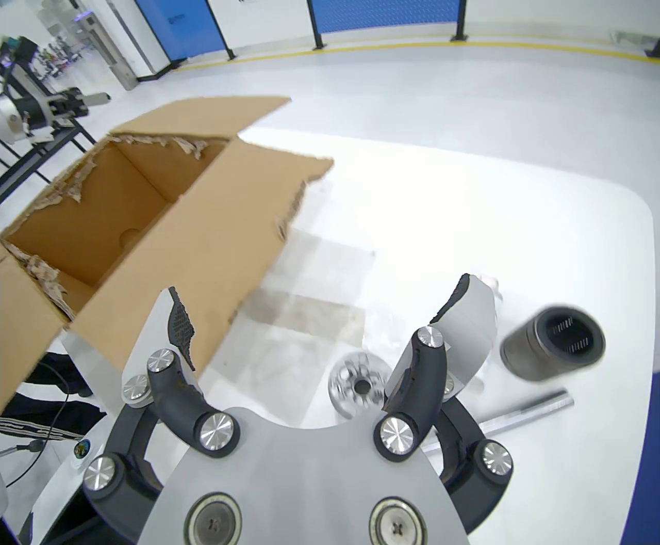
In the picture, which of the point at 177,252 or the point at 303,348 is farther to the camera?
the point at 303,348

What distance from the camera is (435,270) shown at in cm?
30.3

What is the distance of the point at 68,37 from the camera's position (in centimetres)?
312.5

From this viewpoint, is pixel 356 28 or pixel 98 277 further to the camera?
pixel 356 28

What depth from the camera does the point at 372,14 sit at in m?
2.143

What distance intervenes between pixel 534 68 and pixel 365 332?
8.018ft

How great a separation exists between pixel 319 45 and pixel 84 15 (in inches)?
135.81

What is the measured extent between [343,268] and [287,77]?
2826mm

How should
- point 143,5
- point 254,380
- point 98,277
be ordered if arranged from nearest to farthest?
1. point 254,380
2. point 98,277
3. point 143,5

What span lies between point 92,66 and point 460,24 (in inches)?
197.87

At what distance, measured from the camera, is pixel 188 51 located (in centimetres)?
350.9

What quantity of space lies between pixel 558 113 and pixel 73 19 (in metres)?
5.732

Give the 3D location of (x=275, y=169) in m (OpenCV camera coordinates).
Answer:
(-0.038, -0.091, 0.232)

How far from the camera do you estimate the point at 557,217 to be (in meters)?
0.297

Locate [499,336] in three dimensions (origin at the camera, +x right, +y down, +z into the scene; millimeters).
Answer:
(193, 73, 247)

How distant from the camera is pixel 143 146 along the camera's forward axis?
37.0cm

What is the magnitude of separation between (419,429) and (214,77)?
3965mm

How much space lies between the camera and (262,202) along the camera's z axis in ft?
0.709

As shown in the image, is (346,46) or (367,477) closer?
(367,477)

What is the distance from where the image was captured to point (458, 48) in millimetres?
1918

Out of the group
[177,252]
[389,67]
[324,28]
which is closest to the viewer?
[177,252]

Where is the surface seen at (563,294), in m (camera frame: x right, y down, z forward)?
(0.275, 0.030, 0.251)

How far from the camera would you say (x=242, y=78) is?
2.718 m
